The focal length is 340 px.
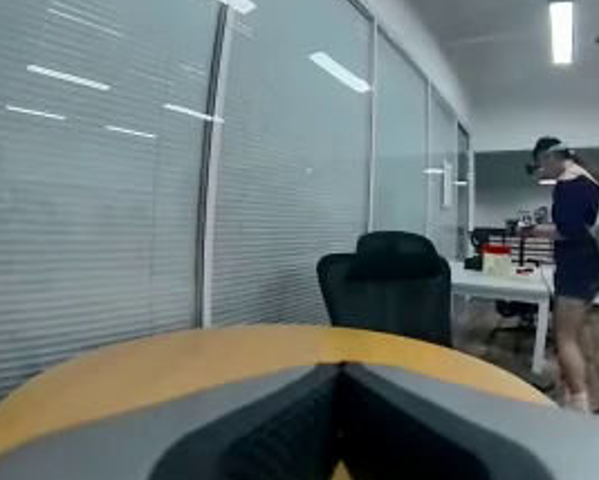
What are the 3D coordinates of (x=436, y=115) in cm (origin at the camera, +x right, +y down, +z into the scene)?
(124.0, -112.9, 278.7)

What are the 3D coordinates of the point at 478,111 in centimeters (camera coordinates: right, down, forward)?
(249.0, -178.1, 409.7)

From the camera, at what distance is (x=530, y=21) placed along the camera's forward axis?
9.336 feet

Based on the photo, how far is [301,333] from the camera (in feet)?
3.201

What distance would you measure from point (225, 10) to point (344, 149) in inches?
33.69

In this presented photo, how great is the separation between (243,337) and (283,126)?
0.794 meters

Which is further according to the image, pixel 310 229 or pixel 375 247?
pixel 310 229

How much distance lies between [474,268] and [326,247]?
48.59 inches

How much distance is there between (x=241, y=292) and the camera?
3.882ft

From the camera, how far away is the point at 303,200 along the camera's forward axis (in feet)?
4.619

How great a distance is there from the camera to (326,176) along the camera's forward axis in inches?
59.86

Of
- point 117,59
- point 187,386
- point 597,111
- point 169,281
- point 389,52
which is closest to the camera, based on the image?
point 187,386

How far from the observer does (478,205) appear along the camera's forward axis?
432.0 centimetres

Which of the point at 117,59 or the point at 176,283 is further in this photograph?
the point at 176,283

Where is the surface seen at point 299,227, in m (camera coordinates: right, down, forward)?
(-0.001, -0.050, 1.401)

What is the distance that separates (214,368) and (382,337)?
472mm

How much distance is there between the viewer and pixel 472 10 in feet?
9.365

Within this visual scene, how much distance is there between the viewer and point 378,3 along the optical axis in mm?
1820

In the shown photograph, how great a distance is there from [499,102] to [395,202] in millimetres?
3246

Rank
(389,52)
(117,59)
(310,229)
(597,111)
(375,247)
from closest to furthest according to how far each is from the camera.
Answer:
(117,59) < (375,247) < (310,229) < (389,52) < (597,111)

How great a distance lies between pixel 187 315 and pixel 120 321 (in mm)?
213

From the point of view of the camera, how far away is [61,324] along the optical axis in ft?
2.443
